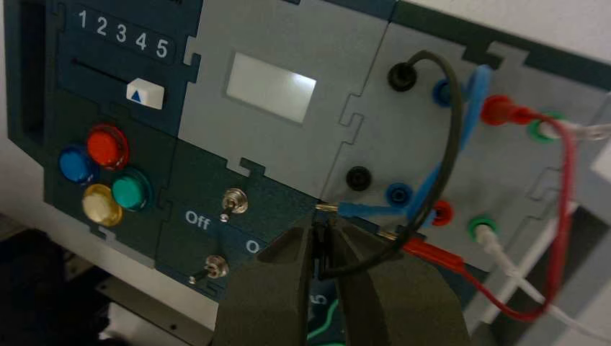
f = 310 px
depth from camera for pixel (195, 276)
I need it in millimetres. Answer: approx. 198 mm
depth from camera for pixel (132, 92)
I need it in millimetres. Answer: approx. 179 mm
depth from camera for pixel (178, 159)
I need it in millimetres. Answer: approx. 201 mm
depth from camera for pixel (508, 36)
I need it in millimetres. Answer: approx. 135 mm
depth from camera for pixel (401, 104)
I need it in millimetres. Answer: approx. 155 mm
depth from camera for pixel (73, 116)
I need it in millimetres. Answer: approx. 216 mm
